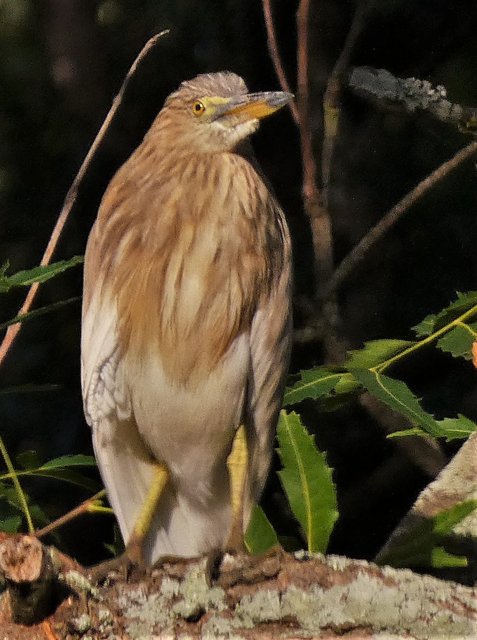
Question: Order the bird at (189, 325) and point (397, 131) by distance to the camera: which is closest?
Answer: the bird at (189, 325)

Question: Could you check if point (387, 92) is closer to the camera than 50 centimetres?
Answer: no

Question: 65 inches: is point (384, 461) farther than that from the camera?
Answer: no

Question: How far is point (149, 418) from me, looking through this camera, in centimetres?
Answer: 95.5 centimetres

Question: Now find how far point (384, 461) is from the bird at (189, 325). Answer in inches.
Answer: 13.4 inches

